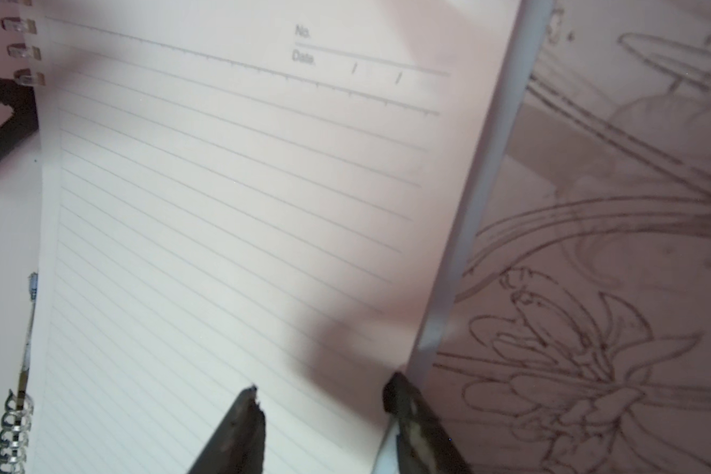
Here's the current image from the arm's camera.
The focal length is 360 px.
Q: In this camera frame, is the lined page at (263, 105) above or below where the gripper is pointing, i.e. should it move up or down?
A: From the wrist cam's viewpoint, getting the tool on the lined page at (263, 105) means going up.
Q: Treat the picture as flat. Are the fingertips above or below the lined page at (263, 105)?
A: The fingertips appear below the lined page at (263, 105) in the picture.
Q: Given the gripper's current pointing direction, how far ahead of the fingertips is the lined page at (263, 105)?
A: Along the gripper's pointing direction, the lined page at (263, 105) lies ahead of the fingertips by 4.1 cm.
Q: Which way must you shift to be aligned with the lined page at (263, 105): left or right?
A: In this image, the lined page at (263, 105) sits on the gripper's left.
